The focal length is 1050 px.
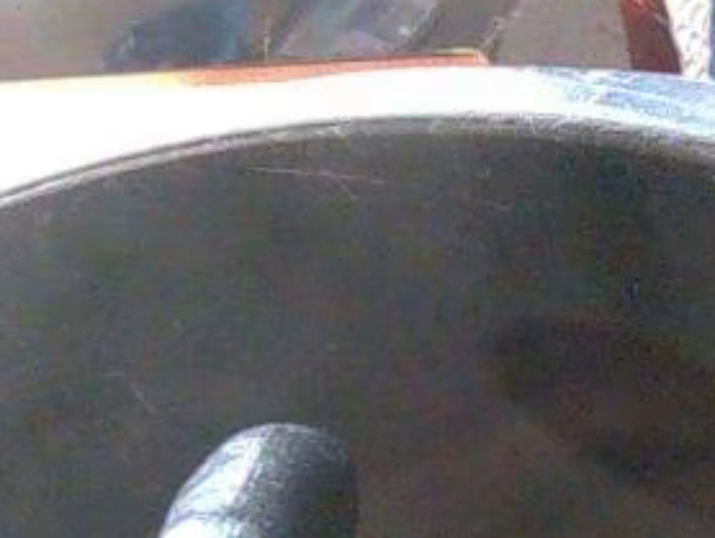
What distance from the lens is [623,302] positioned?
123 mm

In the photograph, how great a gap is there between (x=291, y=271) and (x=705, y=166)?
6.1 centimetres

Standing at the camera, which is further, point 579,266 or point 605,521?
point 605,521

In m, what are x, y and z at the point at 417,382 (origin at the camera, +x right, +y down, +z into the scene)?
(0.009, 0.016, 0.152)

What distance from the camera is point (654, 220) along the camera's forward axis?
10.8 centimetres

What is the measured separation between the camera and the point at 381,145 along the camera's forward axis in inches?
4.74

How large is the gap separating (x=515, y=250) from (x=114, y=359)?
6.5 centimetres

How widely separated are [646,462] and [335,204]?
0.060 metres

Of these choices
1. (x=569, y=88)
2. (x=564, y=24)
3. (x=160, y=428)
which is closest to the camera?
(x=569, y=88)

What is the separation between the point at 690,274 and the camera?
112 millimetres

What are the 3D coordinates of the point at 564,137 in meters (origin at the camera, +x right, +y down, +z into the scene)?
(0.021, -0.013, 0.106)

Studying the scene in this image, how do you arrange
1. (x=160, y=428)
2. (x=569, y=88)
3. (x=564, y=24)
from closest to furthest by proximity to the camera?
(x=569, y=88) → (x=160, y=428) → (x=564, y=24)

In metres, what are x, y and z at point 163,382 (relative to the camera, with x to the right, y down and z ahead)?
(-0.028, 0.017, 0.160)

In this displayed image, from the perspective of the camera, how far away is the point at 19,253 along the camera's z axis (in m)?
0.148

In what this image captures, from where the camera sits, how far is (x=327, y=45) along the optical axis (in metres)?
0.471

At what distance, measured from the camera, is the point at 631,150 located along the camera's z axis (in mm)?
102

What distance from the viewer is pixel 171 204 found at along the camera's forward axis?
139 mm

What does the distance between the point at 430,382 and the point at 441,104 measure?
0.050 m

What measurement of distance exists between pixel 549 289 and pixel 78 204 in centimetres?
6.1

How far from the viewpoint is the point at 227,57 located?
20.25 inches

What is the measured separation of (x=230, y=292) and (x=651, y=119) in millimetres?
67

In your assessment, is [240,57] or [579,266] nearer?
[579,266]
